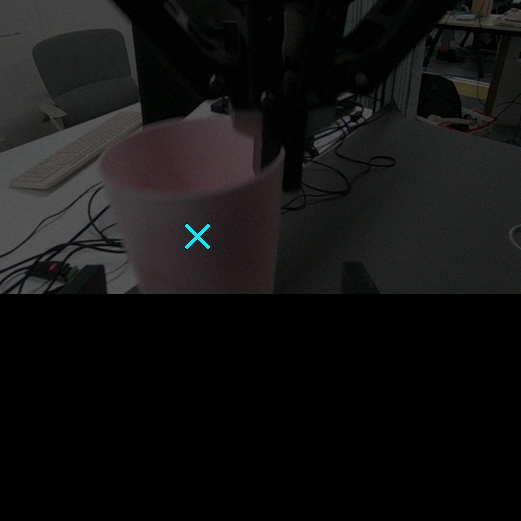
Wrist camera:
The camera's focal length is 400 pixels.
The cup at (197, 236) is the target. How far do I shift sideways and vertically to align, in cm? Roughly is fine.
Left: 1 cm, up: 2 cm
